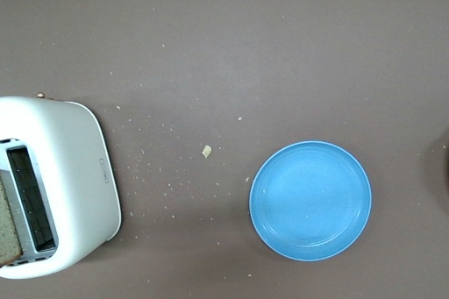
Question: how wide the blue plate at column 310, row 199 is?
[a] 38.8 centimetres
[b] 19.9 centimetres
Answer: b

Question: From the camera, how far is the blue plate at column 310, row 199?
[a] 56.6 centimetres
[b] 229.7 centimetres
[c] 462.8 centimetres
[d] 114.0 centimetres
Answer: a

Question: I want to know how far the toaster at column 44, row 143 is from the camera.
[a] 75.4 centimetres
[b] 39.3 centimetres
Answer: b

